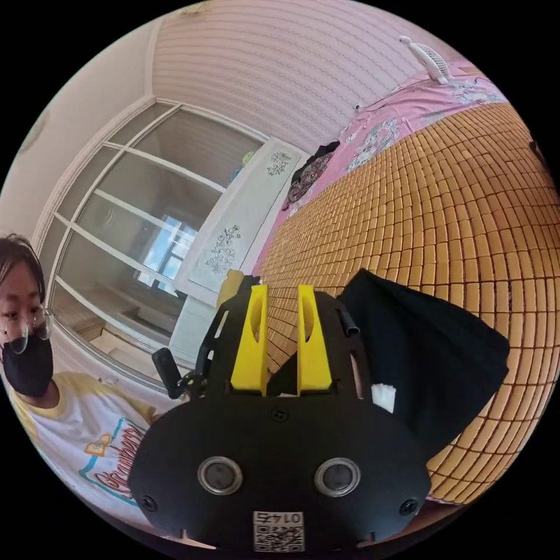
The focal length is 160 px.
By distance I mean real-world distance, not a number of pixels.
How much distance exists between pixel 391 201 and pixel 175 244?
1.75m

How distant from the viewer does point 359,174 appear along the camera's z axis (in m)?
0.58

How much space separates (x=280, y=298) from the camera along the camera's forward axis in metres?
0.72

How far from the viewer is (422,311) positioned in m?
0.19

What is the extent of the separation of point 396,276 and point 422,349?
16.5 centimetres

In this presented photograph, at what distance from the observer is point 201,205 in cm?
151.0

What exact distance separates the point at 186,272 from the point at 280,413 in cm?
152.0

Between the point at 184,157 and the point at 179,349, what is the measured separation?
2.16 m

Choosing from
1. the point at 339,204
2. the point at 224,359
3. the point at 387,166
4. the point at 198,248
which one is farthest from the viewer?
the point at 198,248

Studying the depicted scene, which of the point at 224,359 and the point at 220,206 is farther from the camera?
the point at 220,206

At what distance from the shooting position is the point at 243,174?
1480 millimetres

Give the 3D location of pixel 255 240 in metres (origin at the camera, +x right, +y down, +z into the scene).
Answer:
(-0.238, -0.414, 1.499)

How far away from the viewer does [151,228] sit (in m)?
1.34

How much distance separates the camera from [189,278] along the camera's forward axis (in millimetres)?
1317

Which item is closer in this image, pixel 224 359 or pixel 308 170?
pixel 224 359

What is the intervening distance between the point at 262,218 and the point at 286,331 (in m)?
1.29

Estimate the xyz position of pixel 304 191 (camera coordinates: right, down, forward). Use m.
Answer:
(0.193, -0.759, 1.197)

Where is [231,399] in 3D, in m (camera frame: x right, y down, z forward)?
(-0.017, 0.040, 0.047)

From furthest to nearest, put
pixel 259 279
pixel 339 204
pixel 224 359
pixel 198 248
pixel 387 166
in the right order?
pixel 198 248
pixel 259 279
pixel 339 204
pixel 387 166
pixel 224 359

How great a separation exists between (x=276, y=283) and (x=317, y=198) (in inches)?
22.60

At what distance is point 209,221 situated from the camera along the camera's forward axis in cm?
138.5

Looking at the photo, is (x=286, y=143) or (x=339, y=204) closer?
(x=339, y=204)

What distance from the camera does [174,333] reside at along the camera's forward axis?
137.1 cm
